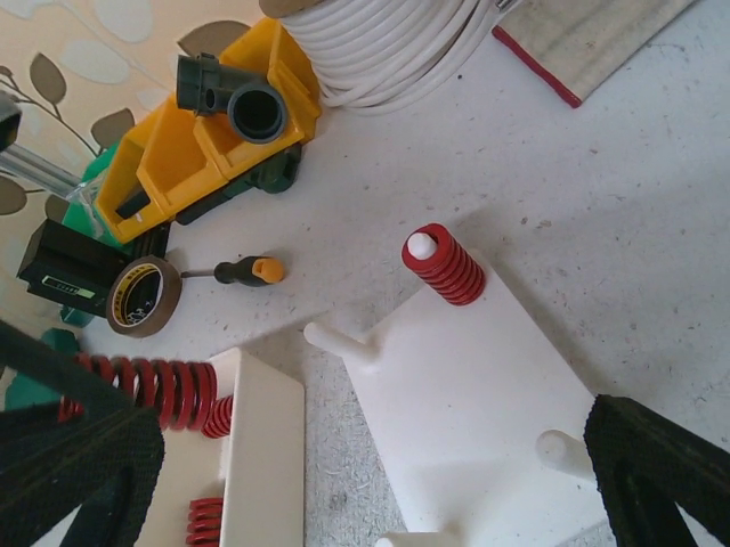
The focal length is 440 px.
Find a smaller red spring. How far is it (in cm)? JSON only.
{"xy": [443, 264], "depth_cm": 23.9}
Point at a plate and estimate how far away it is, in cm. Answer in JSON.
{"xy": [479, 399], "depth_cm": 24.5}
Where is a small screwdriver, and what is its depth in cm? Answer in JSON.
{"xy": [245, 271], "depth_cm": 41.8}
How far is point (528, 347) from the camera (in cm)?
24.2
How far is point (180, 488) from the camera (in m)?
0.330
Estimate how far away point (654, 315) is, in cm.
22.2
